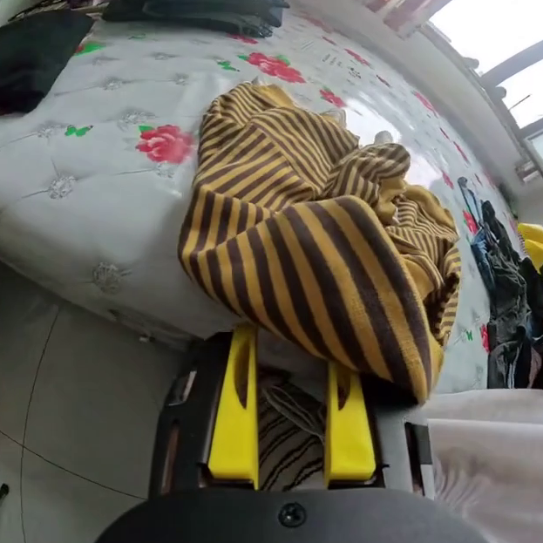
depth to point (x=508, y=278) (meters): 0.461
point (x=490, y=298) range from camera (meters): 0.493
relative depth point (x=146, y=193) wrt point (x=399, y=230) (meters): -0.086
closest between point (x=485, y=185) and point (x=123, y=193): point (x=123, y=193)
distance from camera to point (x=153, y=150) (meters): 0.242
